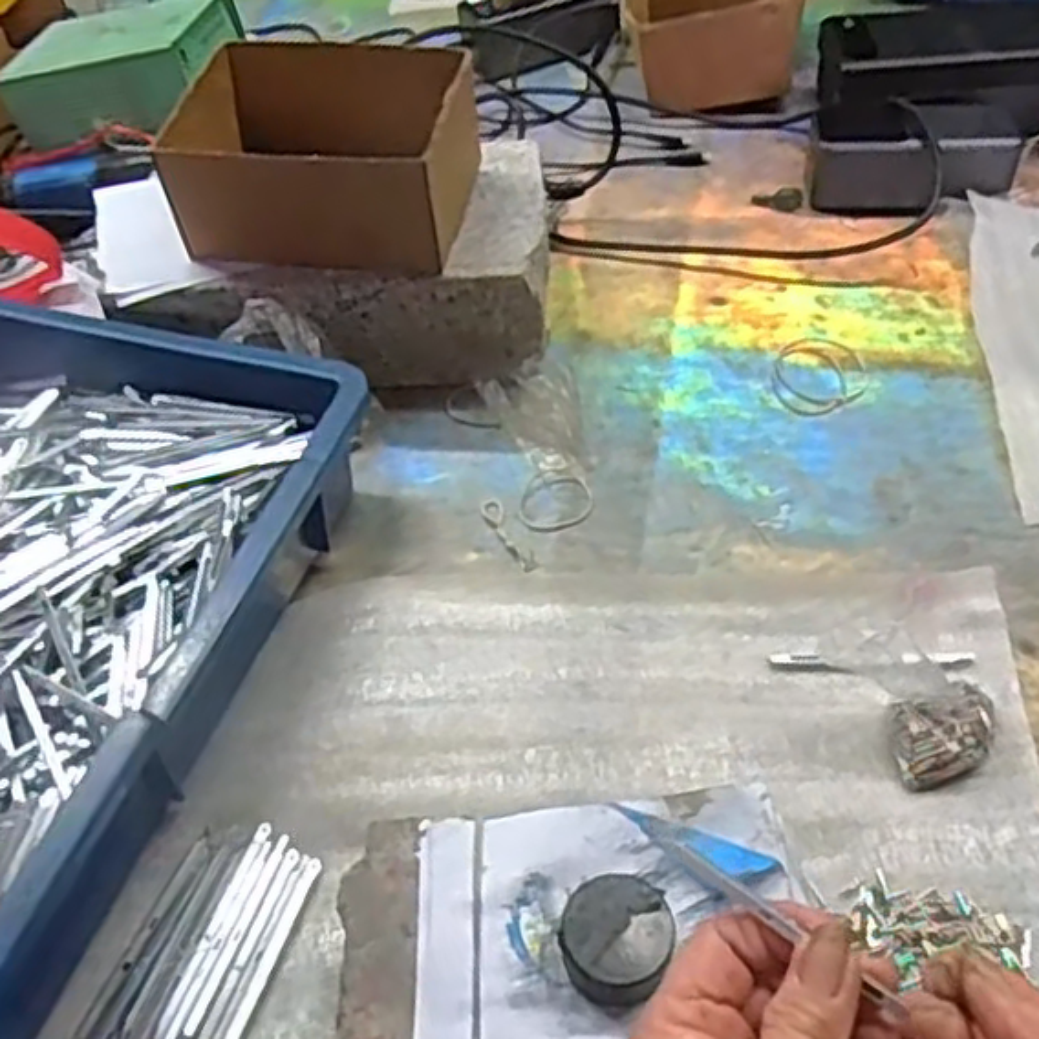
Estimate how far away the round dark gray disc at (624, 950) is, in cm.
37.9
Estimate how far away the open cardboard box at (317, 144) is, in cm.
61.6
